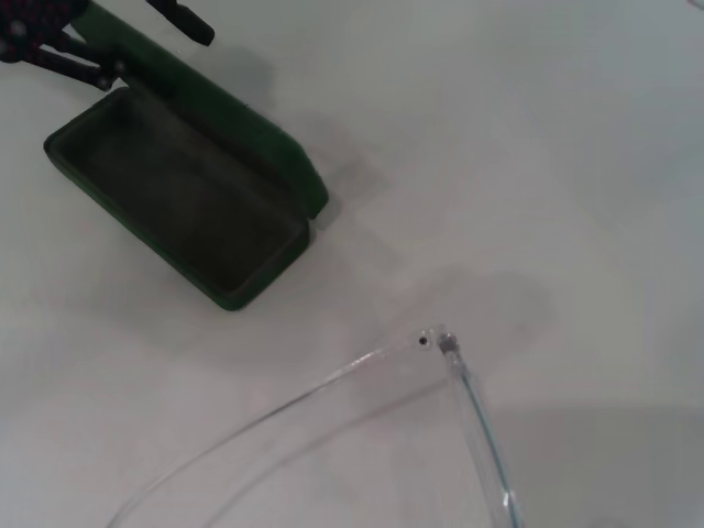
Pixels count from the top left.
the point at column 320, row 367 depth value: 0.333 metres
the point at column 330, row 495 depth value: 0.301 metres
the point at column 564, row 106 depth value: 0.424 metres
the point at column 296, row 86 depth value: 0.440 metres
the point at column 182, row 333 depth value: 0.343 metres
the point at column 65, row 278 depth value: 0.360 metres
